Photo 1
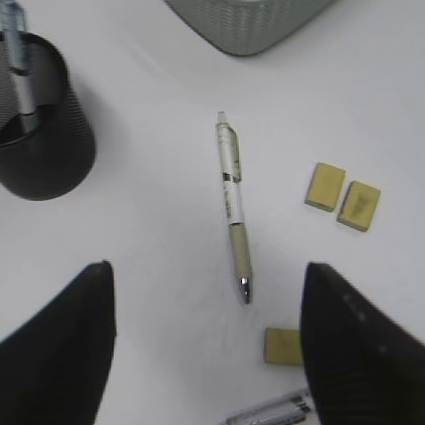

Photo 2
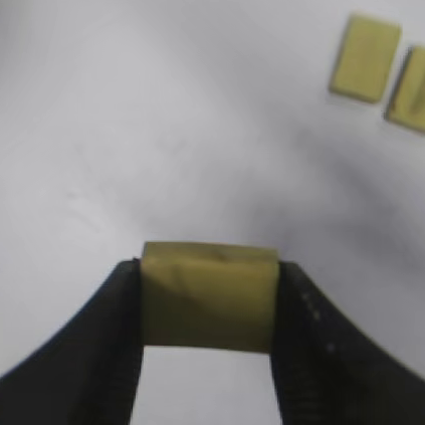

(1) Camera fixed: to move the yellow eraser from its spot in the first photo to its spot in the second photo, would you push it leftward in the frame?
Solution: yes
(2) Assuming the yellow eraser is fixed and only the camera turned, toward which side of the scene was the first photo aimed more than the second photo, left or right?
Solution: left
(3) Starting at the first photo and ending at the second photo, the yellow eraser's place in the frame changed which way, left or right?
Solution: left
